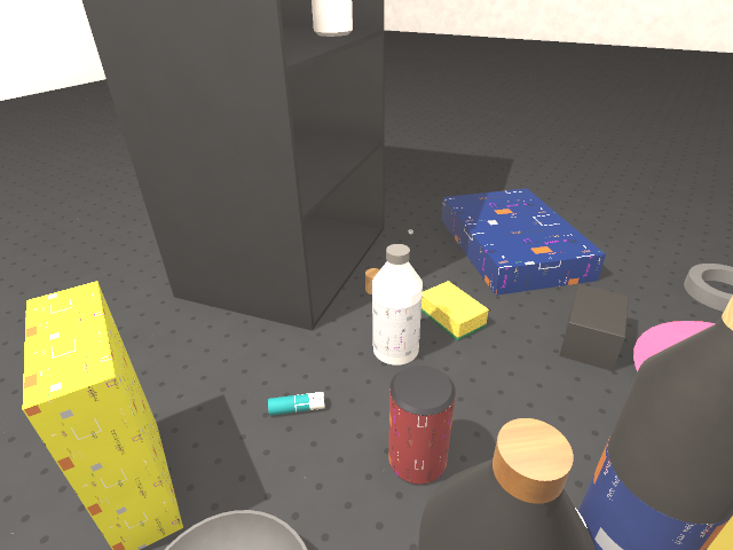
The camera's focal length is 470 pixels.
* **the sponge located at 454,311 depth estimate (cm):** 71
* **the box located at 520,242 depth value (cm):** 83
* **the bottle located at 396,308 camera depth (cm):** 61
